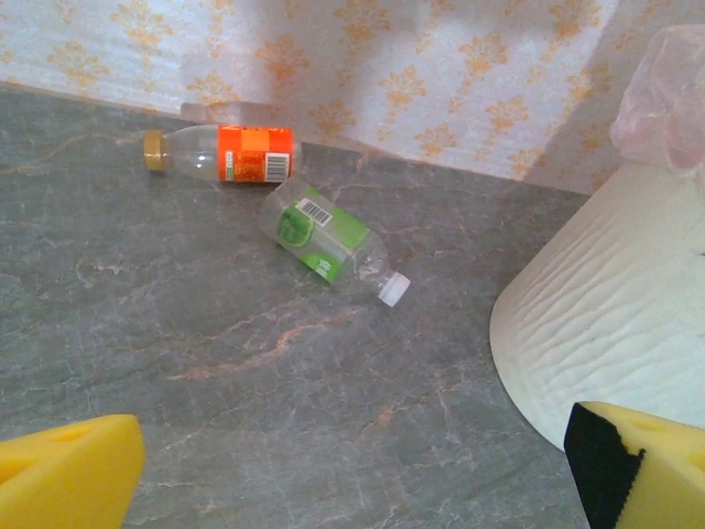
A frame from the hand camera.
**Question:** Give the depth of the spot at pixel (x=221, y=376) relative to the camera. Answer in mm.
**Answer:** around 363 mm

**Question:** Compute the depth of the spot at (x=628, y=493) in camera coordinates. Answer in mm.
**Answer:** around 69 mm

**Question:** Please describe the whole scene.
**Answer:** Two empty clear plastic bottles, one with an orange label and one with a green label, lie on a grey marbled surface near a wall with an orange floral pattern. A white rippled bin with a plastic bag in it is on the right. Yellow gripper fingers show at the bottom corners.

**Question:** ok so the back wall at pixel (x=441, y=66) and the green-labelled bottle at pixel (x=332, y=244), which one is further away from the camera in this shot
**Answer:** the back wall

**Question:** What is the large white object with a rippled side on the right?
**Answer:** A bin with a plastic liner

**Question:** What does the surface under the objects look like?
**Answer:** Grey with a marble-like pattern

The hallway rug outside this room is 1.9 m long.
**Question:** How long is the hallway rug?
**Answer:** 1.9 m

